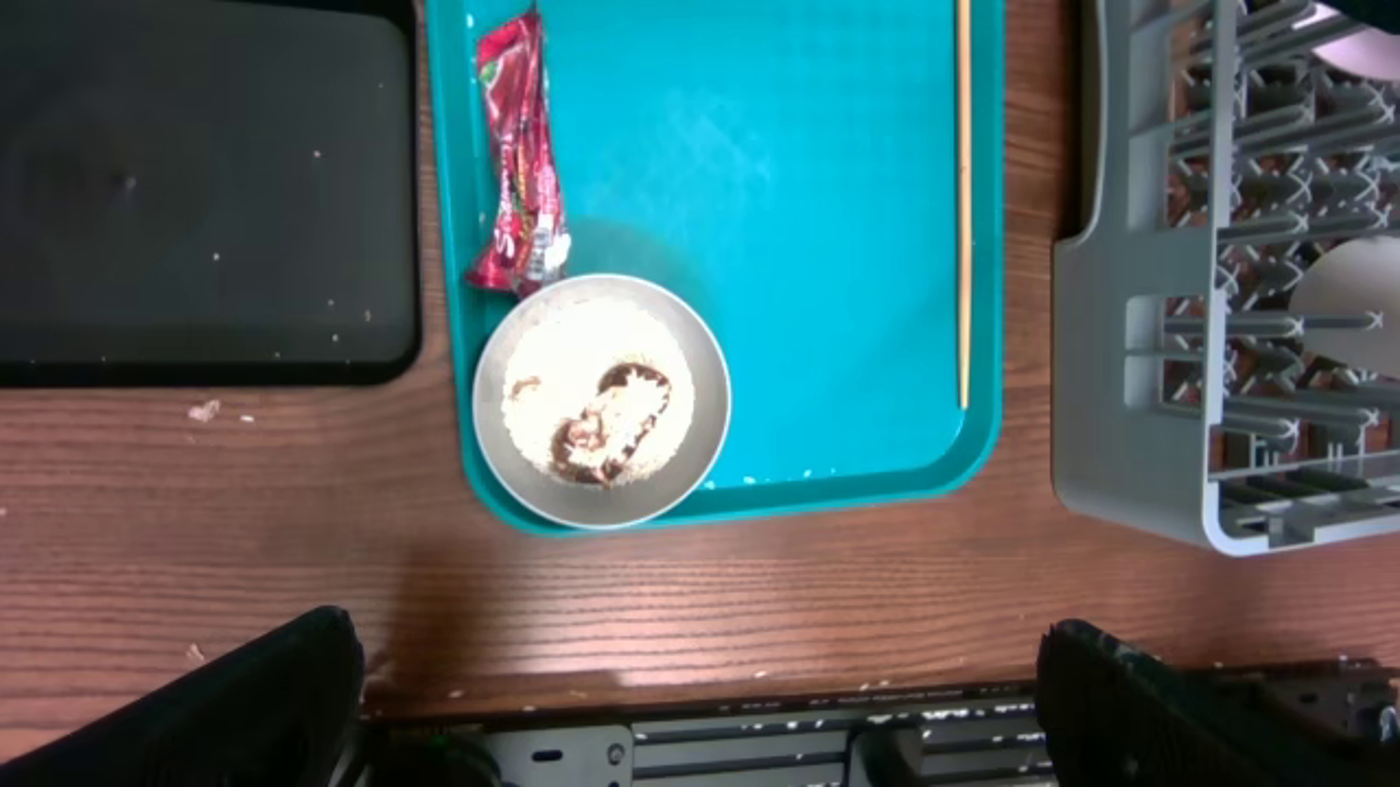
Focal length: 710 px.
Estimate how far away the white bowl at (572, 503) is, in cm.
34.4
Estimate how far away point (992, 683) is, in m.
0.450
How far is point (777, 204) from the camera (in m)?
0.387
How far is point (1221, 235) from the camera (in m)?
0.333
